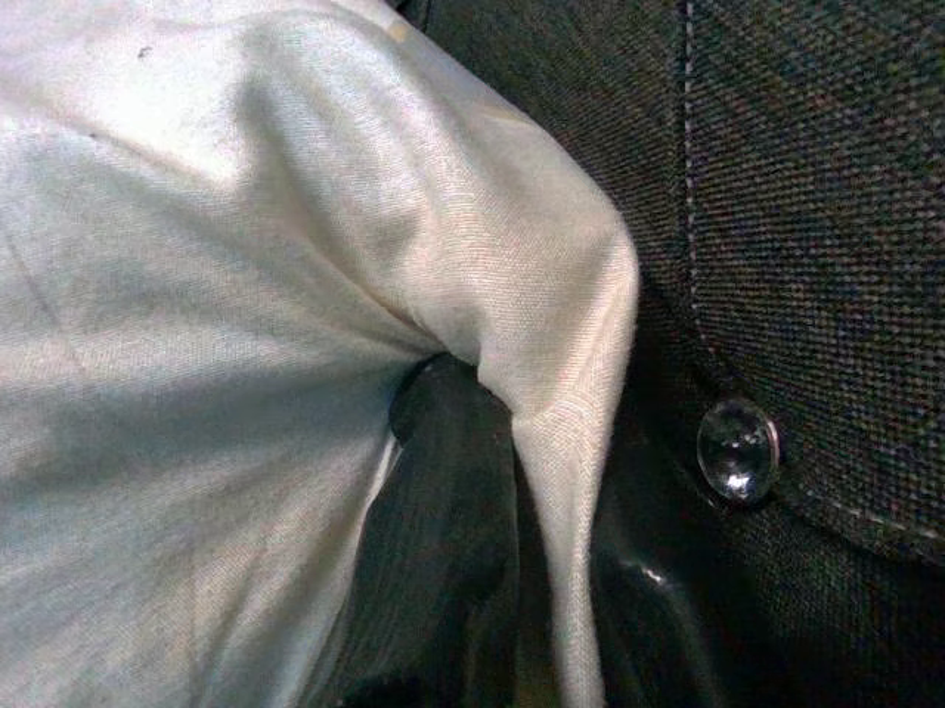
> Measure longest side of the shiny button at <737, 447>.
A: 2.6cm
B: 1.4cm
B
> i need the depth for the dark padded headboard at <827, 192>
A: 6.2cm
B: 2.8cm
A
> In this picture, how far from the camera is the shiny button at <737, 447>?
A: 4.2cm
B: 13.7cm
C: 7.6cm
C
